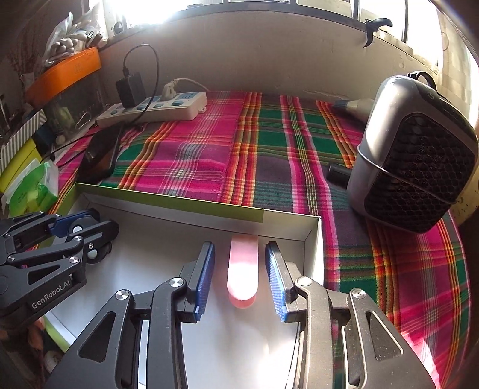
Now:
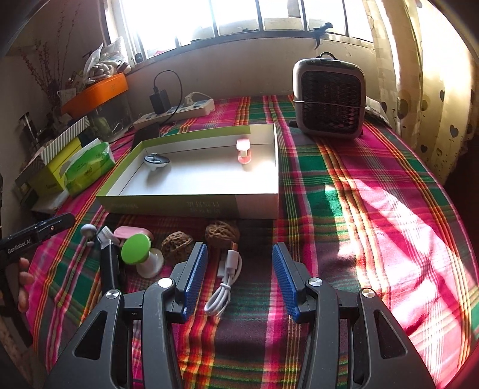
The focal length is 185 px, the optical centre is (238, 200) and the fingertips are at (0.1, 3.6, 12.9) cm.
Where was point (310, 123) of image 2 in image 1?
[374, 205]
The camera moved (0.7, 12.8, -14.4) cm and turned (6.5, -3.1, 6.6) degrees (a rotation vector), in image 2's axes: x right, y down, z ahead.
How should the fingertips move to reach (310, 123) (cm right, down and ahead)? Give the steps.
Match in image 1: (374, 205)
Lens distortion: too large to triangulate
Depth: about 26.2 cm
Right of the camera: about 11.6 cm
Down from the camera: about -12.4 cm
Offset = (right, down, depth) - fingertips = (11.6, -12.4, 26.2) - (0.1, 3.6, 12.9) = (11.5, -16.0, 13.3) cm
Would closing now pinch that exact spot? no
